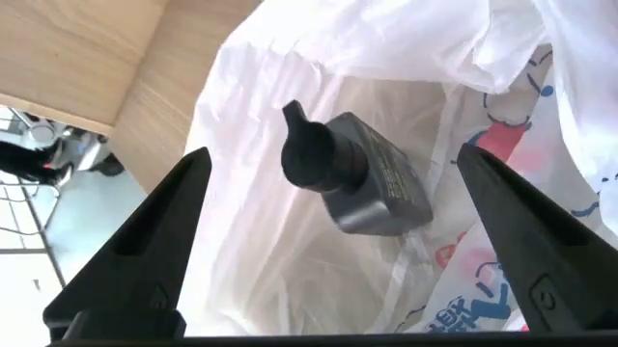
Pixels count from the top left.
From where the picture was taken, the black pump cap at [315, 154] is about 14.6 centimetres away.
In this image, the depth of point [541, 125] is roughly 18.0 centimetres.
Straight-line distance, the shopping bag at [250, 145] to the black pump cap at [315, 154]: 7.4 centimetres.
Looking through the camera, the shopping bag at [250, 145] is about 20.6 centimetres away.
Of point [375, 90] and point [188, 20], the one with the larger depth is point [188, 20].
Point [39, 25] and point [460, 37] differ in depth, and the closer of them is point [460, 37].
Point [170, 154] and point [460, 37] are 36.9 centimetres apart.
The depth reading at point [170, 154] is 42.5 centimetres.
